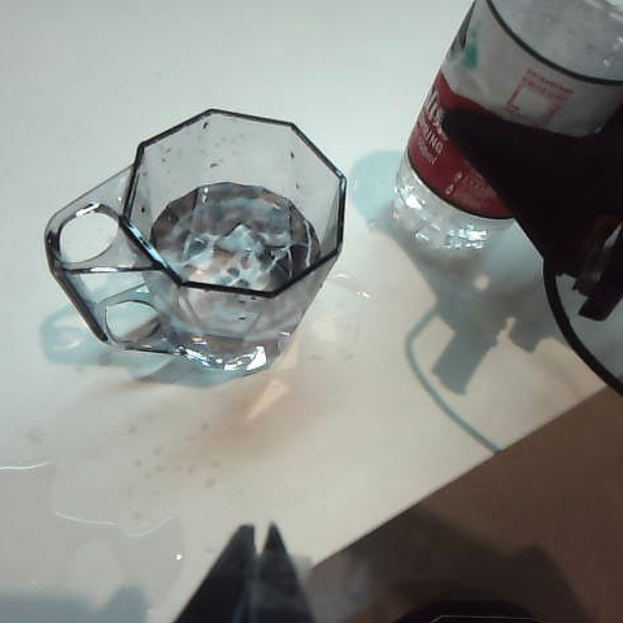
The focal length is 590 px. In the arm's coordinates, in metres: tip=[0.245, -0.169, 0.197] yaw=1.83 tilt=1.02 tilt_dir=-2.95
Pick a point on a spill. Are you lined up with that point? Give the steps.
Spill: at (46, 499)
Where the gripper would land if it went straight down: (237, 605)
Error right in the picture ≈ -0.085 m
Error up in the picture ≈ 0.038 m
Picture right, in the arm's axes = (cos(yaw), sin(yaw)) = (cos(1.83), sin(1.83)) = (-0.256, 0.967)
Picture up, in the arm's axes = (-sin(yaw), cos(yaw)) = (-0.967, -0.256)
Move = error right · picture right + error up · picture up = -0.085 · (-0.256, 0.967) + 0.038 · (-0.967, -0.256) = (-0.015, -0.092) m
Target = tip + move = (0.245, -0.169) + (-0.015, -0.092) = (0.230, -0.261) m
Distance to move = √((-0.015)² + (-0.092)²) = 0.093 m
Lined up (within 0.02 m)? 0.093 ≥ 0.02, so no
